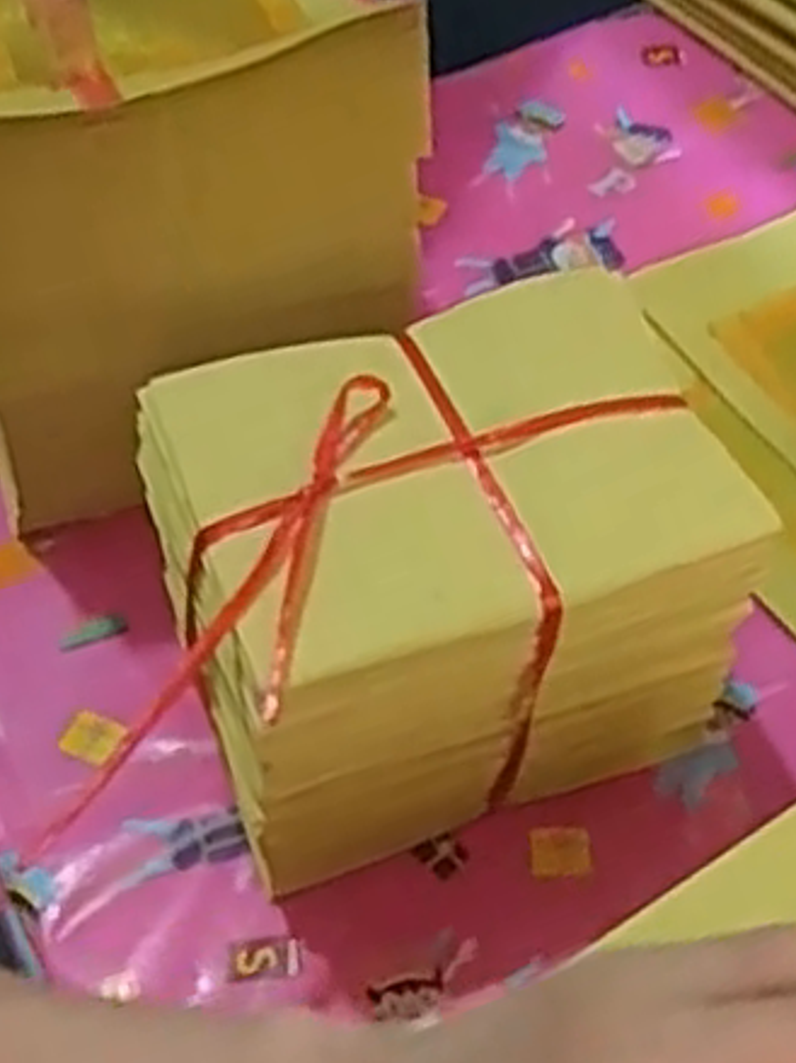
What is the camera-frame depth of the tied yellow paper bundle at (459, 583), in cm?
50.9
